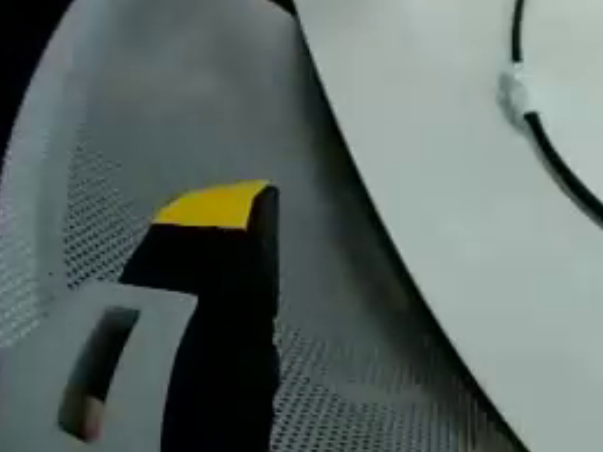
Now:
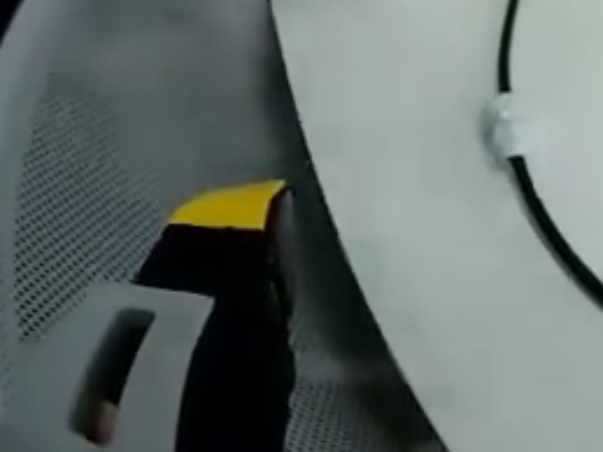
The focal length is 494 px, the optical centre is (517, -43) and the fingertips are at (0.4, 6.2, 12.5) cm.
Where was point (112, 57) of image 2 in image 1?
[151, 64]
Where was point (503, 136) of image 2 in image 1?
[518, 98]
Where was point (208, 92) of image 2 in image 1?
[246, 96]
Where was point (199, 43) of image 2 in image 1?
[233, 52]
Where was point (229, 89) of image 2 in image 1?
[265, 93]
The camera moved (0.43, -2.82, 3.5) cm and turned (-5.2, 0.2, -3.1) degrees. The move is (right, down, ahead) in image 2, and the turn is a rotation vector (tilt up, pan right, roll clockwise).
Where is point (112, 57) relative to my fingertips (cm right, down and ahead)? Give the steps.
In image 1: (151, 64)
Lens distortion: too large to triangulate
Depth ≈ 20.9 cm
Right of the camera ≈ -23.3 cm
Down from the camera ≈ 5.8 cm
From the fingertips = (right, down, depth) - fingertips = (-23.3, 5.8, 20.9) - (0.4, 6.2, 12.5) = (-23.7, -0.4, 8.4) cm
Between the fingers? no
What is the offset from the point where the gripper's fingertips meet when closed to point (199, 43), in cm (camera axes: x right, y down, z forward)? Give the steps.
In image 1: (233, 52)
Lens distortion: noticeable, but triangulation still works here
Without the rotation = (233, 52) rotated by (5.2, -0.2, 3.1) degrees = (231, -9)
Parallax in y = -9 - 43 = -52 px
Pixels from centre = -9 - (-43) = 34 px
Depth = (focal length · move down - pixels from centre · move ahead) / parallax = (494 · (-2.82) - 34 · 3.5) / (-52) = (-1393.08 - 119) / (-52) = -1512.08 / (-52) = 29.1 cm
Right of the camera ≈ -22.4 cm
Down from the camera ≈ 6.0 cm
From the fingertips = (right, down, depth) - fingertips = (-22.4, 6.0, 29.1) - (0.4, 6.2, 12.5) = (-22.8, -0.2, 16.6) cm
Between the fingers? no
